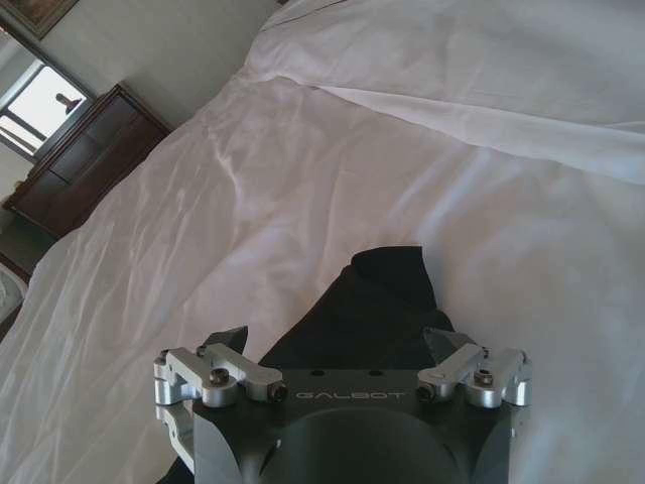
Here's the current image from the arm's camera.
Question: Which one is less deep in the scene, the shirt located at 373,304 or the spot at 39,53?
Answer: the shirt located at 373,304

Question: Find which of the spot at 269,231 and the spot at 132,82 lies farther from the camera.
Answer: the spot at 132,82

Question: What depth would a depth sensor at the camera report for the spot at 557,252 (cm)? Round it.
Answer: approx. 26 centimetres

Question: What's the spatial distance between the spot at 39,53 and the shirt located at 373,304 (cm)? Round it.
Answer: approx. 337 centimetres

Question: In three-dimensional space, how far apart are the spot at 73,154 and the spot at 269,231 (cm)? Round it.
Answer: approx. 274 centimetres

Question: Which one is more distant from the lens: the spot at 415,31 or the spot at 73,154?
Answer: the spot at 73,154

